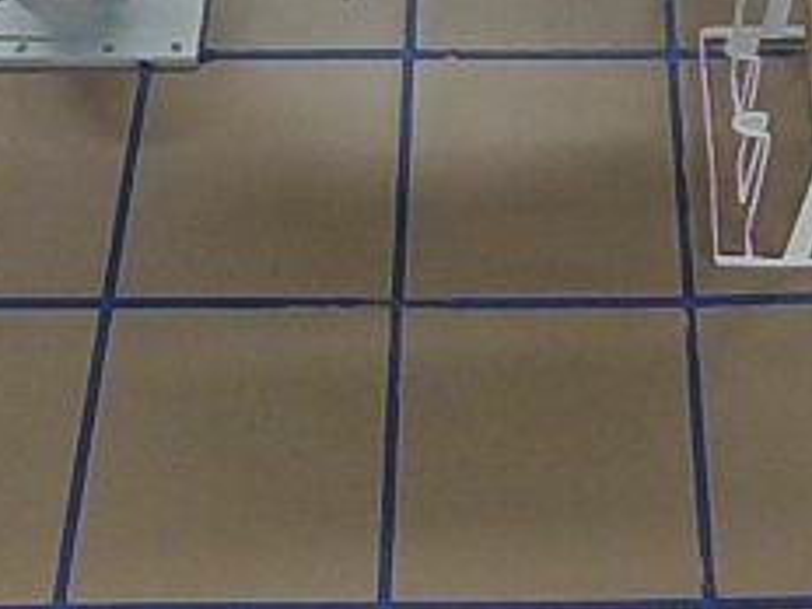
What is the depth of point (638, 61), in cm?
118.0
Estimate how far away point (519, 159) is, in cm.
112.9
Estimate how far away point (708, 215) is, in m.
1.094
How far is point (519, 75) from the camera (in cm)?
117.0
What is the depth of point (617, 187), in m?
1.113
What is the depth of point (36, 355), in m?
1.043
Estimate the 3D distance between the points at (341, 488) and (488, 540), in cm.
12.0
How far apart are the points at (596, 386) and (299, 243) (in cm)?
27.8
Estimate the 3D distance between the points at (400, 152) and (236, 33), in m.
0.203
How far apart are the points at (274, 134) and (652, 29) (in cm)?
35.6
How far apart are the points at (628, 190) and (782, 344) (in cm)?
18.2
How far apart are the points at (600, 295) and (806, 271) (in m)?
0.174
